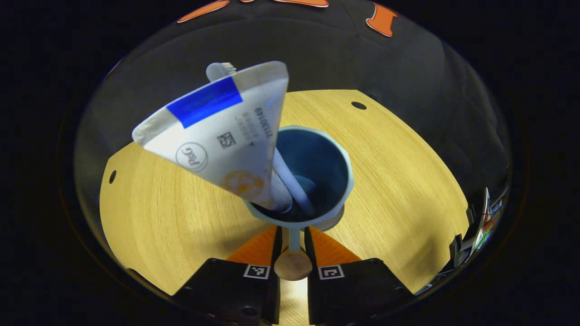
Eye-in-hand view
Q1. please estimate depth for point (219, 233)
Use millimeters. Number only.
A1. 181

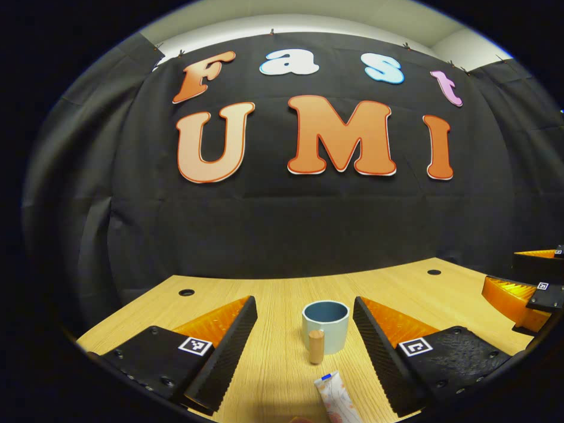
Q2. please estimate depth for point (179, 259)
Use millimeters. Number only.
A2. 668

